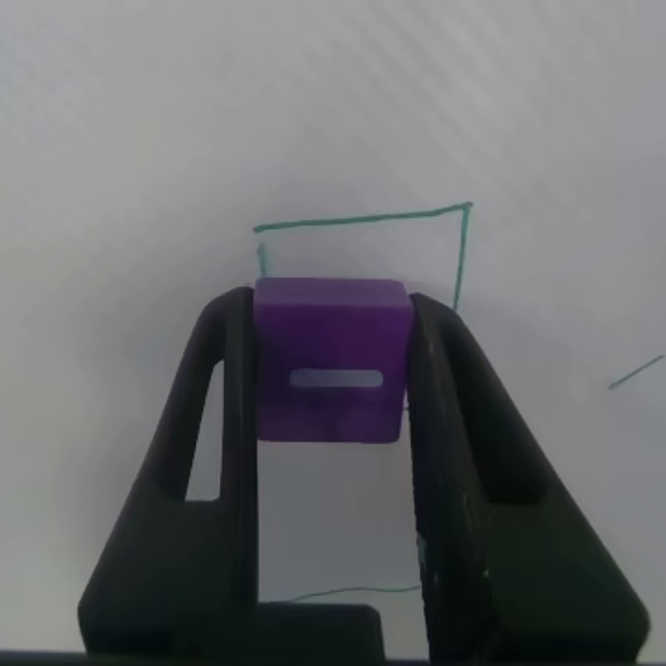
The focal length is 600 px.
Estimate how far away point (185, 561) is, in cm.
7.3
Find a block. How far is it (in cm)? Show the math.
Pixel: (330, 357)
Edges: (333, 278), (333, 441)
Apparent span = 441 − 278 = 163 px
Real span ≈ 3.3 cm
Depth = focal length × real span ÷ apparent span = 600 × 3.3 ÷ 163 = 12.1 cm
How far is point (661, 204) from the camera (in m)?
0.127
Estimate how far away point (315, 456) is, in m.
0.158
